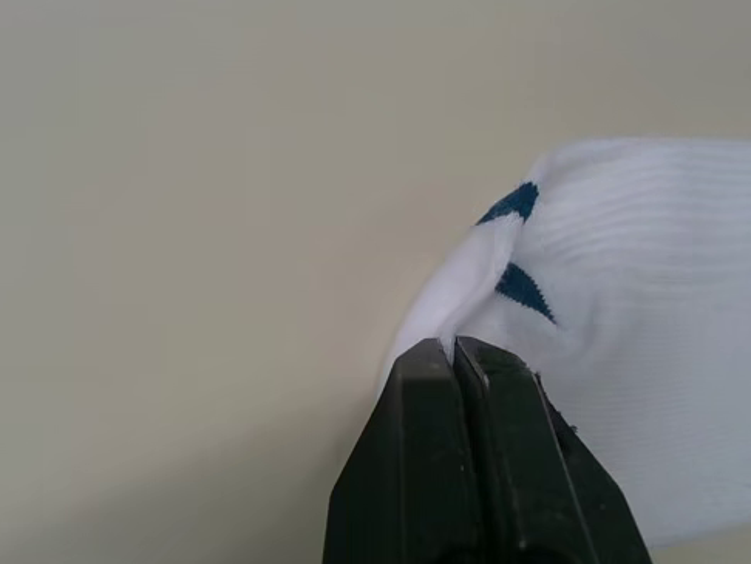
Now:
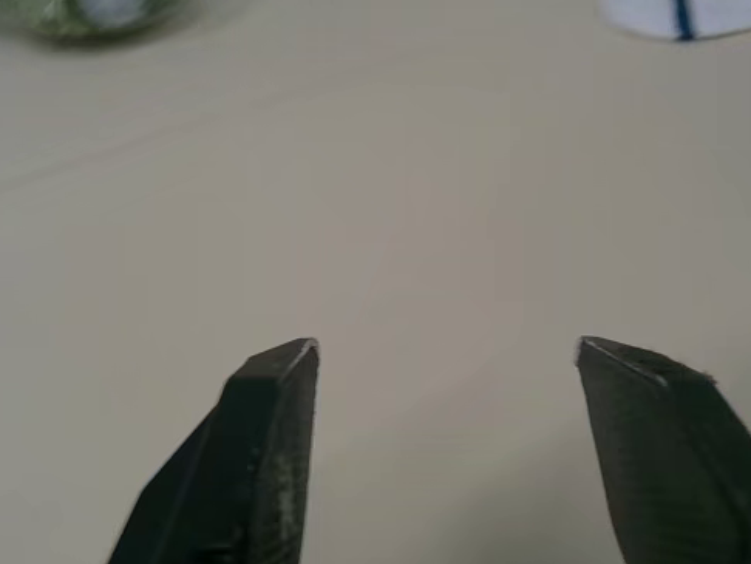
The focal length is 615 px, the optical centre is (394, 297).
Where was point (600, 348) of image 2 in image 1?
on the gripper
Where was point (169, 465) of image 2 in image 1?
on the gripper
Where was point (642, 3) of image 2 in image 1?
out of view
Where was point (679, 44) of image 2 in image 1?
out of view
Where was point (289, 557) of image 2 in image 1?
on the gripper
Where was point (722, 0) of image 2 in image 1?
out of view
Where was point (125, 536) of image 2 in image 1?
on the gripper
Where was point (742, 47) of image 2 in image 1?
out of view
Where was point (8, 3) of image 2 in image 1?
out of view
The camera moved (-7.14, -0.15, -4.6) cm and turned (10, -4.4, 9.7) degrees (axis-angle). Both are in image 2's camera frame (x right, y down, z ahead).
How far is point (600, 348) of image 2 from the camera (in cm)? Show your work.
Same point in image 1: it moves with the camera, so can't triangulate
Estimated depth ≈ 9.3 cm
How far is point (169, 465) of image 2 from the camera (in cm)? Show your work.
Same point in image 1: it moves with the camera, so can't triangulate
Estimated depth ≈ 6.7 cm
